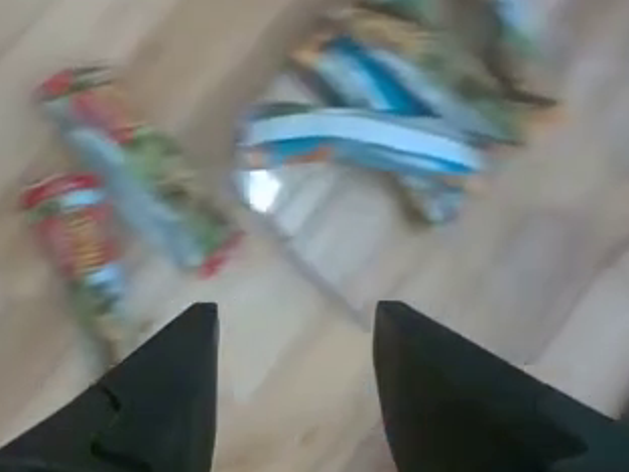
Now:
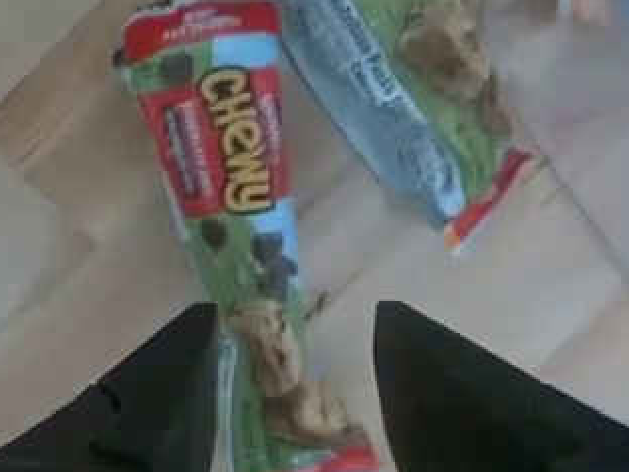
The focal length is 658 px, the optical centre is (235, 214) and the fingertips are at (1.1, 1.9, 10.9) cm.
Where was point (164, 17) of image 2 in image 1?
[40, 185]
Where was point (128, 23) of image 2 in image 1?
[26, 190]
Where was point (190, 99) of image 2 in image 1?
[59, 223]
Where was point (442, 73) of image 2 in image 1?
[176, 197]
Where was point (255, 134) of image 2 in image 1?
[91, 235]
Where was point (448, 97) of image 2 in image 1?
[182, 208]
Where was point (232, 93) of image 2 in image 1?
[79, 217]
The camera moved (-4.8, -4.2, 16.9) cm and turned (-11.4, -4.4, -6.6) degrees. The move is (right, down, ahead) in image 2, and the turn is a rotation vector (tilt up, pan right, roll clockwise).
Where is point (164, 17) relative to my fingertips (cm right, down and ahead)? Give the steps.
Same point in image 1: (40, 185)
Lens distortion: small
Without the rotation = (40, 185) rotated by (11.4, 4.4, 6.6) degrees = (101, 33)
Shift in x = 101 - 164 = -63 px
Pixels from centre = 101 - 235 = -134 px
Depth = (focal length · move right - pixels from centre · move ahead) / shift = (658 · (-4.8) - (-134) · 16.9) / (-63) = (-3158.4 - (-2264.6)) / (-63) = -893.8 / (-63) = 14.2 cm
Right of the camera = (x - centre x) · depth / focal length = (164 - 235) · 14.2 / 658 = -1.5 cm
Down from the camera = (y - centre y) · depth / focal length = (17 - 214) · 14.2 / 658 = -4.3 cm
Offset = (right, down, depth) - fingertips = (-1.5, -4.3, 14.2) - (1.1, 1.9, 10.9) = (-2.6, -6.2, 3.3) cm
Between the fingers? no
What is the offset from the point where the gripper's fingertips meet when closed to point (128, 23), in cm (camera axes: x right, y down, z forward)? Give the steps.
Same point in image 1: (26, 190)
Lens distortion: too large to triangulate
Depth ≈ 15.5 cm
Right of the camera = (x - centre x) · depth / focal length = (128 - 235) · 15.5 / 658 = -2.5 cm
Down from the camera = (y - centre y) · depth / focal length = (23 - 214) · 15.5 / 658 = -4.5 cm
Offset = (right, down, depth) - fingertips = (-2.5, -4.5, 15.5) - (1.1, 1.9, 10.9) = (-3.6, -6.4, 4.6) cm
Between the fingers? no
